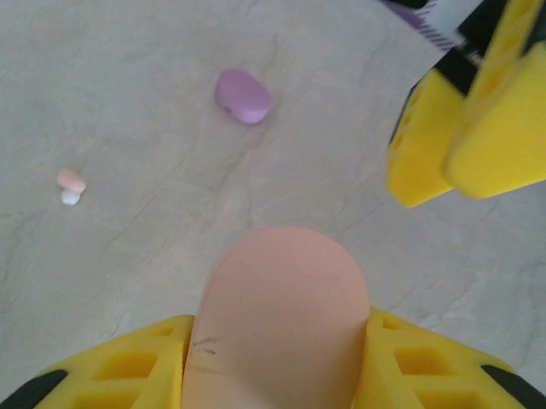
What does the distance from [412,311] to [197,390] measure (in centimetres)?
28.2

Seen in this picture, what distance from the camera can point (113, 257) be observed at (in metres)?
0.25

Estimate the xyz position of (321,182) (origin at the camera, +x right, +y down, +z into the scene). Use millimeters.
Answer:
(53, -23, 337)

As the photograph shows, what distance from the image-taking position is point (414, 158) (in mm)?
147

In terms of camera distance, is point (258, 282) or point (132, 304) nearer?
point (258, 282)

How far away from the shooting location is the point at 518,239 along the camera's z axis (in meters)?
0.39

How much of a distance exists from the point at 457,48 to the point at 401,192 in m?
0.07

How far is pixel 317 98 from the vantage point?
39.3 cm

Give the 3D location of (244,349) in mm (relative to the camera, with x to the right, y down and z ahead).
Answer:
(-5, 30, 68)

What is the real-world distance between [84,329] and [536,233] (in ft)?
1.60

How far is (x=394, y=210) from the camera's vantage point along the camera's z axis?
0.35 meters

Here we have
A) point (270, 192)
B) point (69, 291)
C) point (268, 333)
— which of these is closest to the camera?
point (268, 333)

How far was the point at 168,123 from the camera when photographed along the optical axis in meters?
0.31

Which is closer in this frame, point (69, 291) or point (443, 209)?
point (69, 291)

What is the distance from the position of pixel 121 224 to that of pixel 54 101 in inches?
5.14

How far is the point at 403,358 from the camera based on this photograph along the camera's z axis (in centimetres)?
6.7

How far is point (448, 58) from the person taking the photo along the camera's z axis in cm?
15.3
